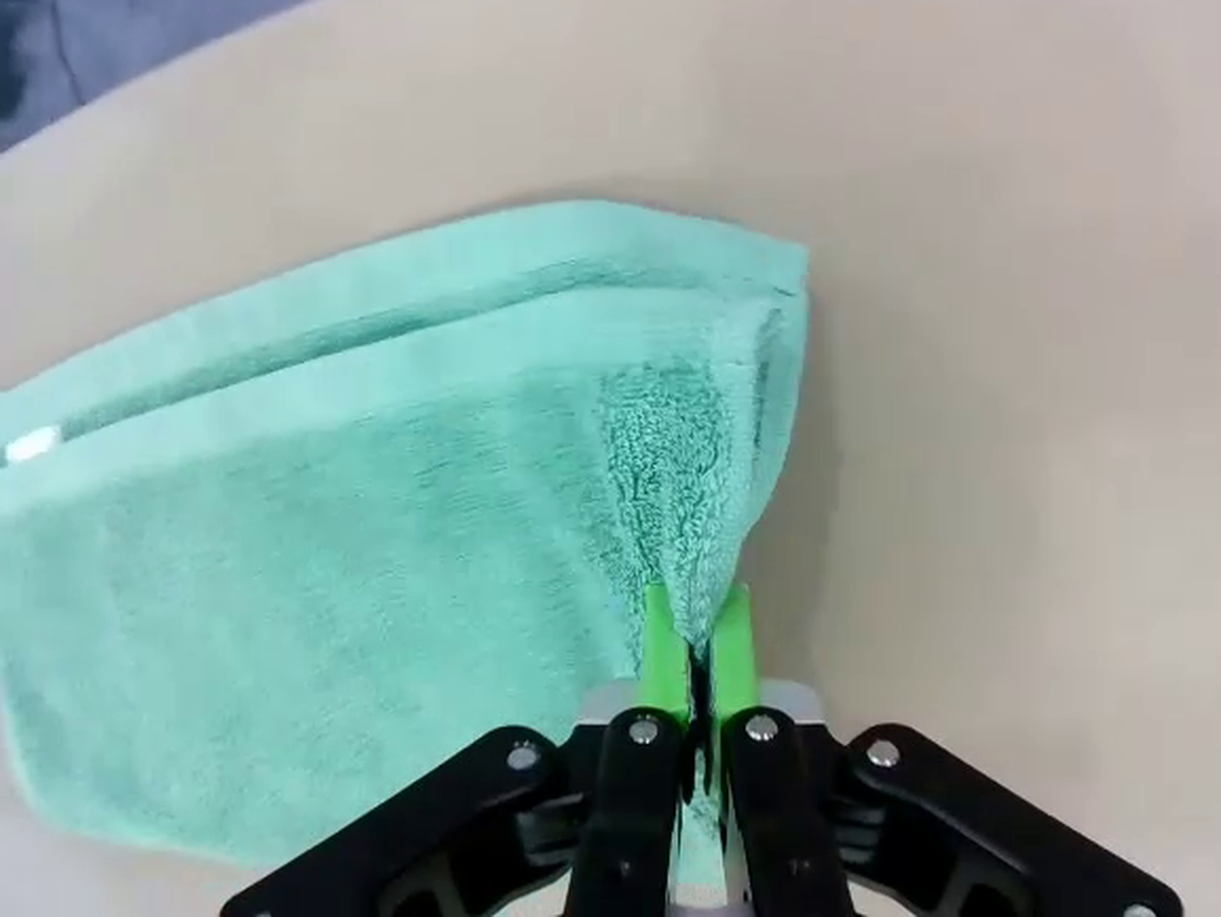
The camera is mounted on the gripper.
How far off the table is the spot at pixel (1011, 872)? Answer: ~0.129 meters.
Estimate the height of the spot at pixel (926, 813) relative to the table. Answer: ~0.117 meters.
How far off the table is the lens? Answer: ~0.196 meters.
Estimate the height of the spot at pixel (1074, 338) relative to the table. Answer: ~0.000 meters.
